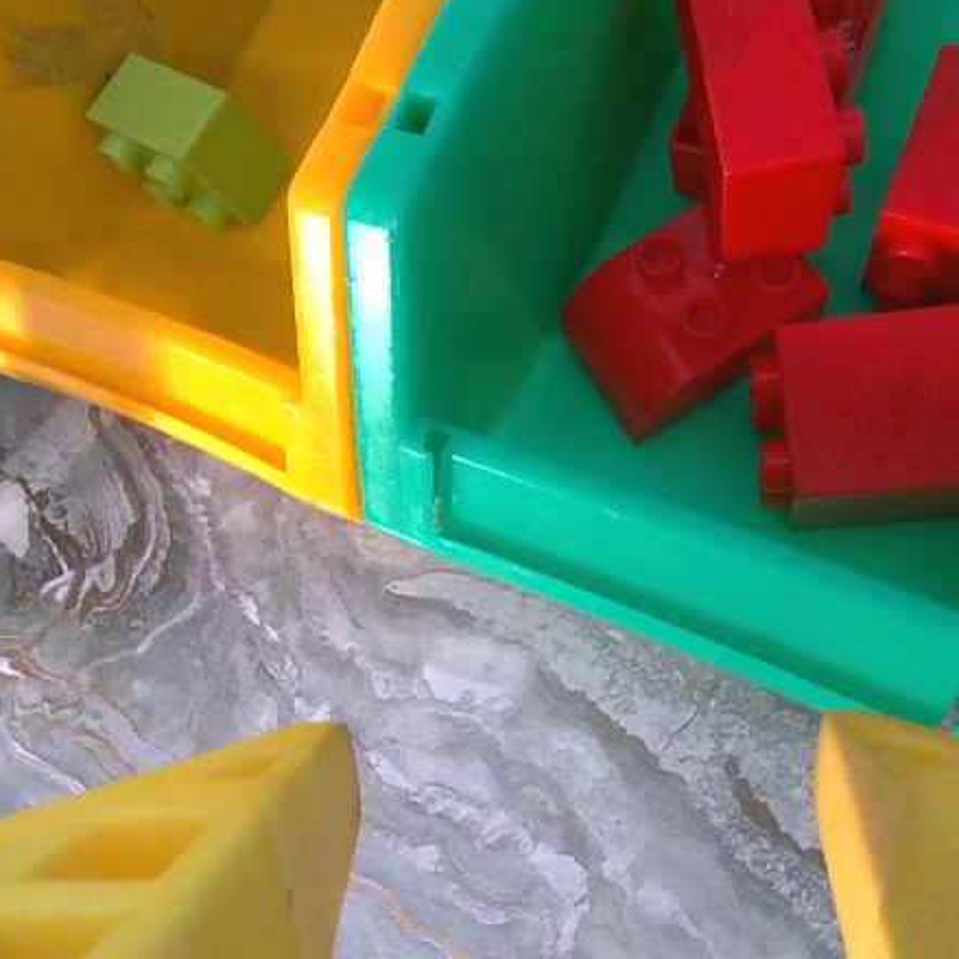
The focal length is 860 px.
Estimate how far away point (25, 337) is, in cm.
18.1
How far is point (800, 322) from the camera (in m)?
0.151
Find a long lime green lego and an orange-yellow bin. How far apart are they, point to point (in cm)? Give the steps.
Long lime green lego: pixel (173, 127), depth ≈ 19.1 cm
Orange-yellow bin: pixel (73, 250), depth ≈ 20.0 cm
Difference in the image plane ≈ 3.8 cm
Depth difference = 20.0 − 19.1 = 0.9 cm
Total distance = √(difference in the image plane² + depth difference²) = √(3.8² + 0.9²) = 3.9 cm
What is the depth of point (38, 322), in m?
0.176
